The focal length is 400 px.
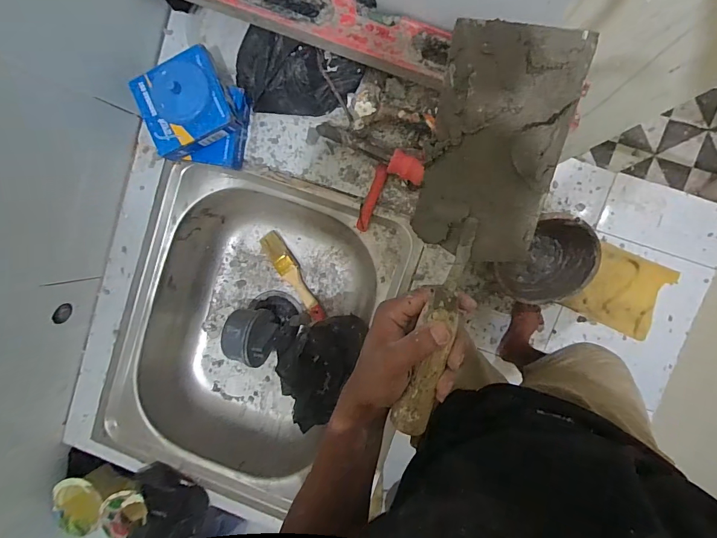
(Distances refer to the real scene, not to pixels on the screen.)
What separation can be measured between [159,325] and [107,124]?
314mm

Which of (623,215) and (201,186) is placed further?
(623,215)

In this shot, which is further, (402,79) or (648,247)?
(648,247)

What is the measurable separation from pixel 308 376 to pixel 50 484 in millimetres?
469

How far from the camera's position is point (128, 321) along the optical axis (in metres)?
0.624

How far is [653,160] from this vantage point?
135.7cm

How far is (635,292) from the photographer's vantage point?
132.2 cm

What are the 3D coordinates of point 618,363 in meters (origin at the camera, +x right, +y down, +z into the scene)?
(0.517, 0.187, 0.803)

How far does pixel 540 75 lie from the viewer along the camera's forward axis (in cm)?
27.2

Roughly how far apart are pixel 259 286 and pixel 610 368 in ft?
2.262

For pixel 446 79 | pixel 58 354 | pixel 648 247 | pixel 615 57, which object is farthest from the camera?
pixel 648 247

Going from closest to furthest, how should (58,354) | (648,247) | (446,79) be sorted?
(446,79)
(58,354)
(648,247)

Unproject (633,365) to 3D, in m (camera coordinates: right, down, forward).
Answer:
(0.909, 0.318, 1.339)

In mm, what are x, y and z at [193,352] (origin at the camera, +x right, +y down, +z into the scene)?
(-292, 148, 715)

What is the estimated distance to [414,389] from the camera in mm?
354

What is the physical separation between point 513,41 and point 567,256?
1146 millimetres

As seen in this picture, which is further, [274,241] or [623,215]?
[623,215]

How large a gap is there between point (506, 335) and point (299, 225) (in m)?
0.961

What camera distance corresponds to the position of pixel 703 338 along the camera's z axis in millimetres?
1225

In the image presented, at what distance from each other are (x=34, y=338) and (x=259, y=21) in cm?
51.6

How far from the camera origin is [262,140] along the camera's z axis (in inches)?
22.76

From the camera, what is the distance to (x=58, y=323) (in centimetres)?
57.5

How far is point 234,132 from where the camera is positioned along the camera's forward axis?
544mm
